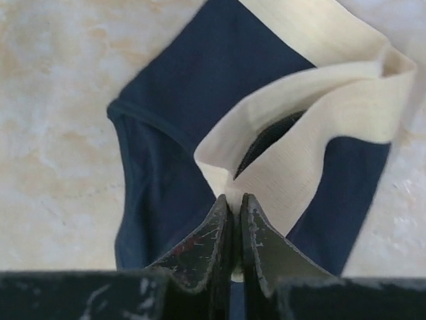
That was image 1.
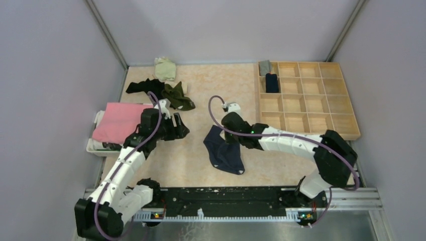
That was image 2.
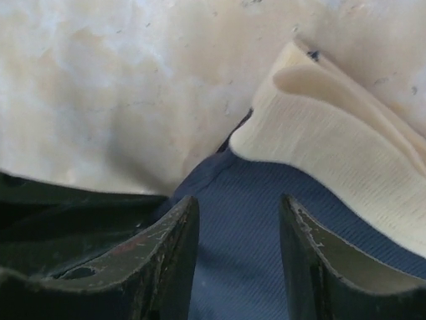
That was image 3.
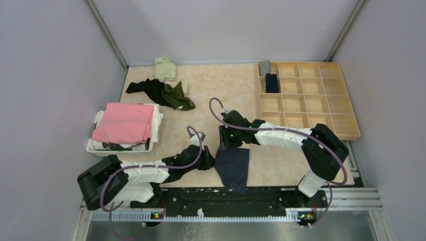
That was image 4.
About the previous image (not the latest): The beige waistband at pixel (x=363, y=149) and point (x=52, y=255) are 13.2 centimetres apart.
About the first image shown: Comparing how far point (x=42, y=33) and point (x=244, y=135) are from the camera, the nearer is point (x=244, y=135).
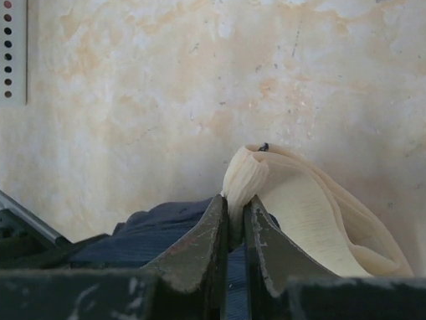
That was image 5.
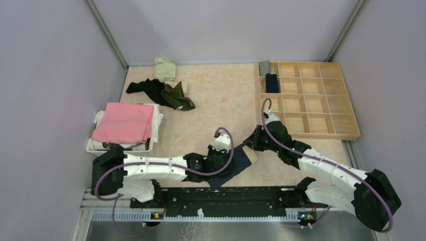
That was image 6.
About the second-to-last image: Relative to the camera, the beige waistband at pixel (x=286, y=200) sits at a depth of 14.9 centimetres.
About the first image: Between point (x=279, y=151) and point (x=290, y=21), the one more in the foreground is point (x=279, y=151).
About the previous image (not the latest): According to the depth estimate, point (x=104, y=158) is 37.5 centimetres from the camera.
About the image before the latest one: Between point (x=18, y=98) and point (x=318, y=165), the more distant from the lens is point (x=18, y=98).
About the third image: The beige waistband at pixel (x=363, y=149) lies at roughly 13.0 centimetres from the camera.
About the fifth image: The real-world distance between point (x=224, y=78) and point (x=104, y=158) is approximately 17.4 centimetres.
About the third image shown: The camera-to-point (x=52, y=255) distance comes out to 15.7 centimetres.
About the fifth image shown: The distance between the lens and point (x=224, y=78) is 25.9 centimetres.
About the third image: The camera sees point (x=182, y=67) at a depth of 17.9 centimetres.
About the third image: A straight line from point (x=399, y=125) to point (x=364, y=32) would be 4.0 centimetres long.
